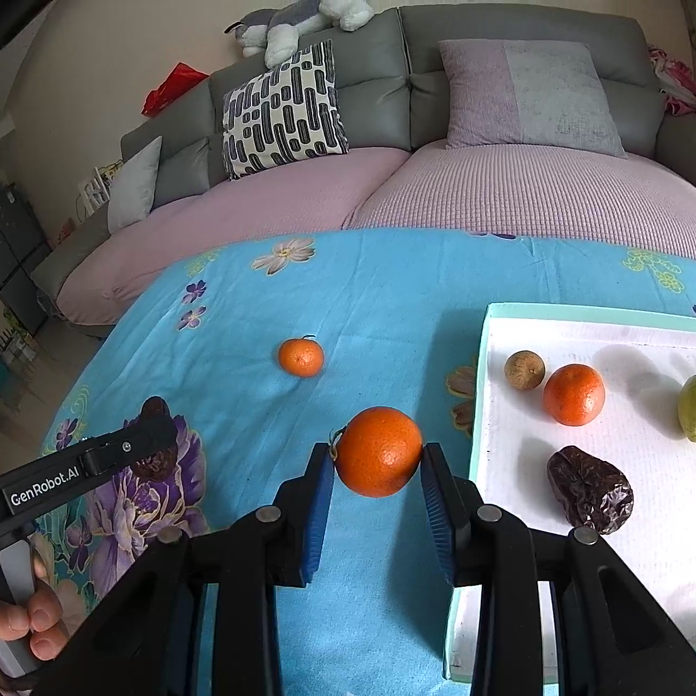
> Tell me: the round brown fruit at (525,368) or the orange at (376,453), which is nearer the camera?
the orange
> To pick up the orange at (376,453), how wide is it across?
3.4 centimetres
